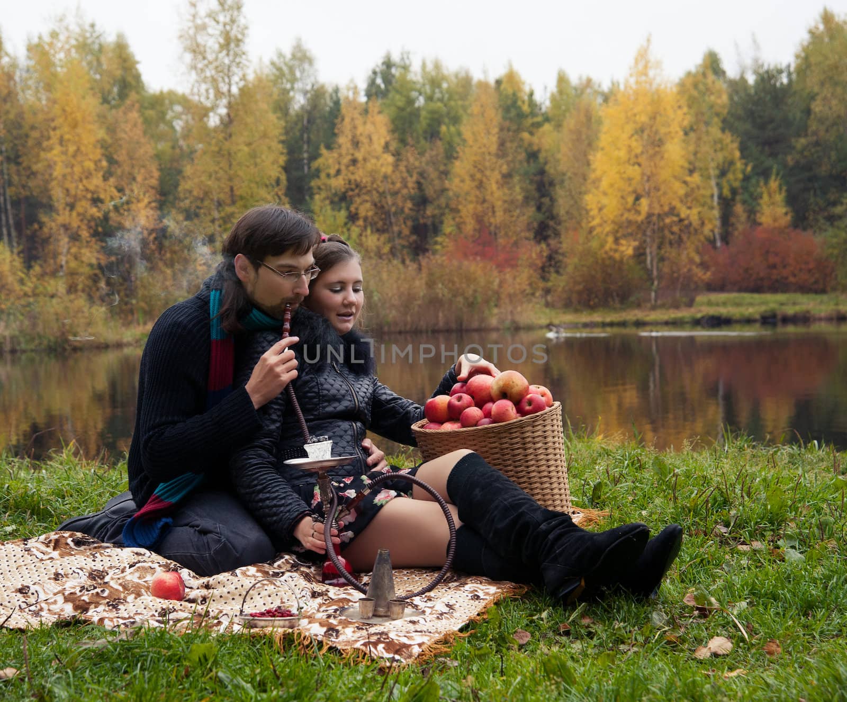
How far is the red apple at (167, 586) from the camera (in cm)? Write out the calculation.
Edge pixels: (150, 586), (185, 586)
True size ≈ 10.5 cm
Size in pixels = 185 - 150 = 35 px
Focal length ≈ 820 px
Depth = focal length * true size / size in pixels = 820 * 10.5 / 35 = 246.0 cm
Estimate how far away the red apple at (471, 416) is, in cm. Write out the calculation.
Edge pixels: (459, 417), (483, 417)
True size ≈ 9.3 cm
Size in pixels = 483 - 459 = 24 px
Depth = focal length * true size / size in pixels = 820 * 9.3 / 24 = 317.8 cm
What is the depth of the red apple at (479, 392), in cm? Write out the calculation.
Edge pixels: (479, 374), (479, 407)
True size ≈ 13.2 cm
Size in pixels = 407 - 374 = 33 px
Depth = focal length * true size / size in pixels = 820 * 13.2 / 33 = 328.0 cm
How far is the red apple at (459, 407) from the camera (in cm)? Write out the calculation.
Edge pixels: (458, 392), (458, 420)
True size ≈ 11.0 cm
Size in pixels = 420 - 392 = 28 px
Depth = focal length * true size / size in pixels = 820 * 11.0 / 28 = 322.1 cm
